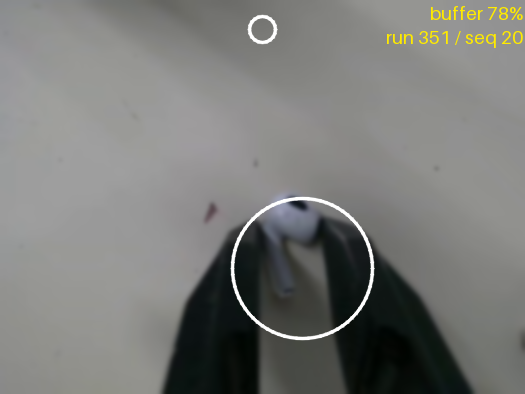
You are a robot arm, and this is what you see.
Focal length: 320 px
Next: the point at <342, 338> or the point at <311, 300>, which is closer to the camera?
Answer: the point at <342, 338>
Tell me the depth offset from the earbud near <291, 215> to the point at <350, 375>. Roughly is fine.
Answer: approx. -1 inch
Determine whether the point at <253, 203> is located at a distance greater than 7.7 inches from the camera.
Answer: nope
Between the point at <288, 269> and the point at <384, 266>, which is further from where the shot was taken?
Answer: the point at <288, 269>
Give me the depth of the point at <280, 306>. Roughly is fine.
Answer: approx. 4 inches
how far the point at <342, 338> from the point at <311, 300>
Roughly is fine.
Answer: approx. 1 inch
